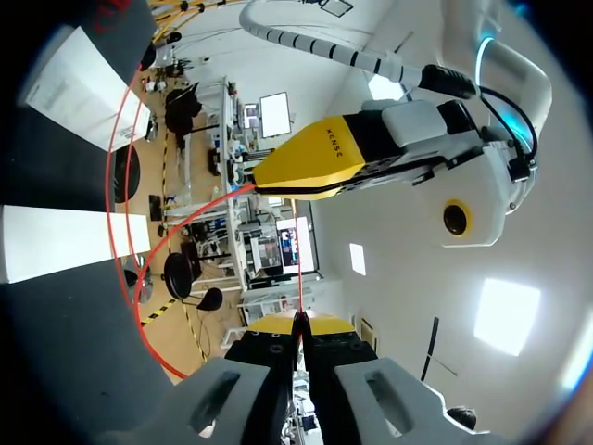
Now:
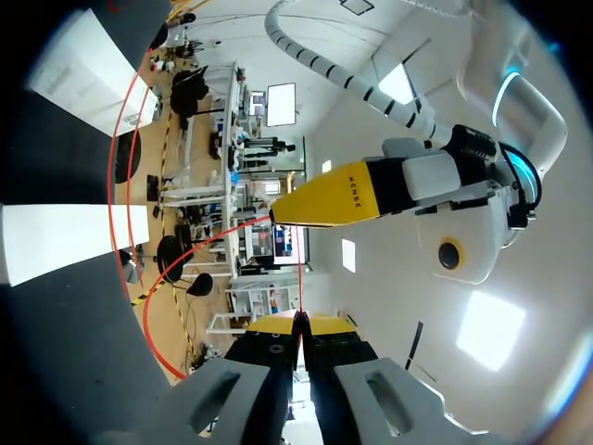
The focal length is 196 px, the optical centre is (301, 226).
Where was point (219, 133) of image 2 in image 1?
[216, 150]
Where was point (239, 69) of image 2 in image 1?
[230, 84]
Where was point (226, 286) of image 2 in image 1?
[238, 300]
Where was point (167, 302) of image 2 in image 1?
[178, 320]
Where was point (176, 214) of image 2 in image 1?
[181, 233]
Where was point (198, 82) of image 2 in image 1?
[191, 99]
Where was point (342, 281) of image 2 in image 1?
[353, 286]
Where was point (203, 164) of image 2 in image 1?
[204, 181]
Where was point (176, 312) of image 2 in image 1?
[188, 330]
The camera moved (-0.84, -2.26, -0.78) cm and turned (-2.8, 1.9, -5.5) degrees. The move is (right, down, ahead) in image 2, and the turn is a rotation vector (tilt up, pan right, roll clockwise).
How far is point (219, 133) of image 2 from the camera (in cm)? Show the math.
Match in image 1: (216, 150)
Lens distortion: too large to triangulate
Estimated depth ~ 337.7 cm
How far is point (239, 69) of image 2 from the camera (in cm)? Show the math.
Match in image 1: (230, 84)
Lens distortion: too large to triangulate
Estimated depth ~ 160.3 cm
